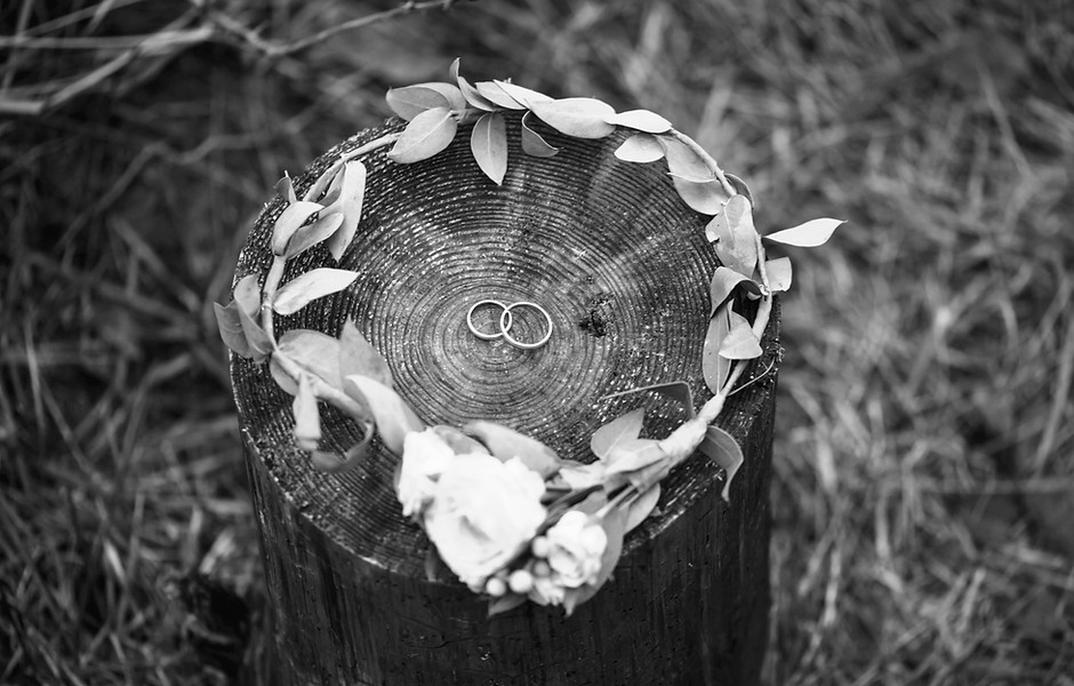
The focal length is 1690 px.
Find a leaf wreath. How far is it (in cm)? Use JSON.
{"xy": [370, 375], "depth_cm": 62.9}
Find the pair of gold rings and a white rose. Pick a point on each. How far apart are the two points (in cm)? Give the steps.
Pair of gold rings: pixel (509, 322), depth ~ 68.2 cm
White rose: pixel (483, 515), depth ~ 58.6 cm
Offset across the image ~ 6.8 cm
Depth offset = 68.2 - 58.6 = 9.6 cm
Straight-line distance = sqrt(offset across the image**2 + depth offset**2) = sqrt(6.8**2 + 9.6**2) = 11.8 cm
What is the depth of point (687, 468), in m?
0.646
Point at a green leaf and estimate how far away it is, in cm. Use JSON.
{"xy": [607, 560], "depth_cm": 61.1}
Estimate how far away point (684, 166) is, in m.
0.698
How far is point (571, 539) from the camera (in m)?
0.593
